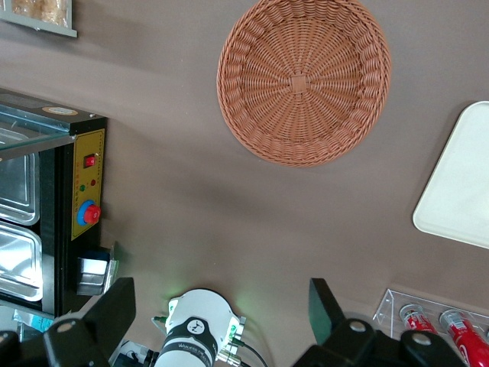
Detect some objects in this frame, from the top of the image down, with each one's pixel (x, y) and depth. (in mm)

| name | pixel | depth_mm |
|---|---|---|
| round wicker basket | [300, 82] | 548 |
| silver metal tray | [19, 177] | 599 |
| white plastic tray | [454, 204] | 586 |
| silver metal tray | [21, 271] | 697 |
| silver metal tray | [92, 276] | 691 |
| red soda can | [413, 316] | 650 |
| clear plastic container | [386, 318] | 693 |
| red soda can | [473, 348] | 575 |

